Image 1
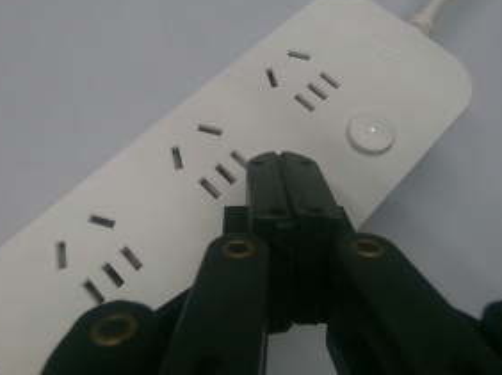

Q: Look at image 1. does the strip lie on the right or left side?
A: left
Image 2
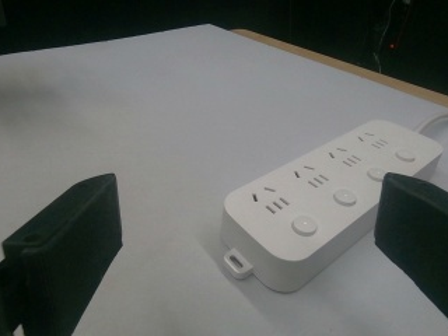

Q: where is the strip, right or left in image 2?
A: right
